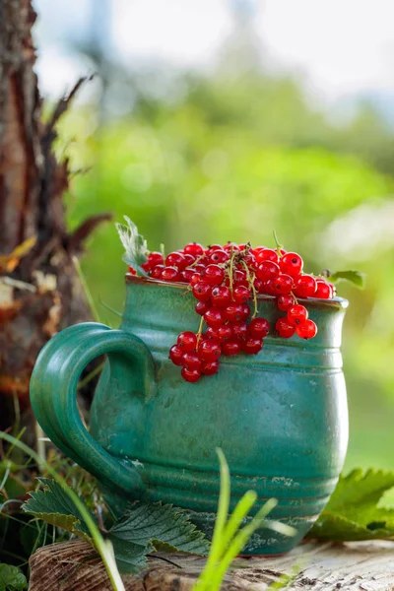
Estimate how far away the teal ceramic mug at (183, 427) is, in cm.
67.6
